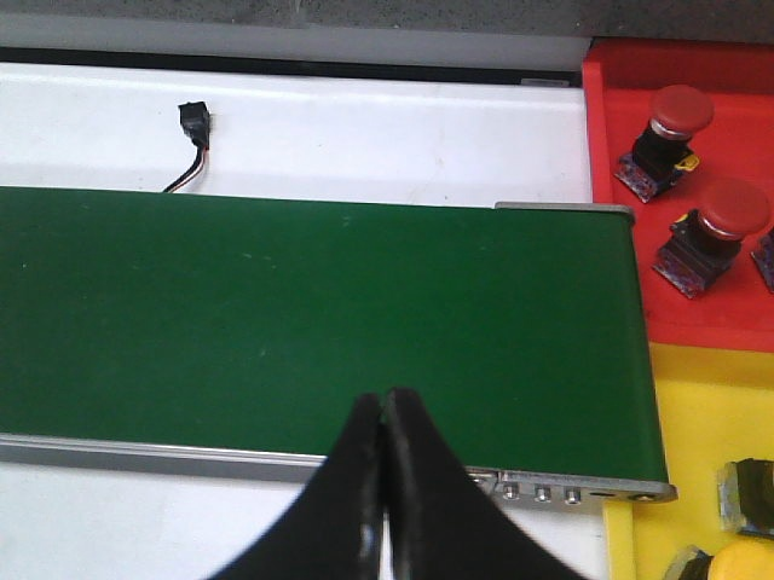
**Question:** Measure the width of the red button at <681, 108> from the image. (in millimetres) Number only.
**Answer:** 36

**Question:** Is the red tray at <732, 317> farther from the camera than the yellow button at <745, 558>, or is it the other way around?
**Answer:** red tray

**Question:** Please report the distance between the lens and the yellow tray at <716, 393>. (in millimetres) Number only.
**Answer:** 353

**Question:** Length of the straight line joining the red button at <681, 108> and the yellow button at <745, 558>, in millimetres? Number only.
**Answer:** 249

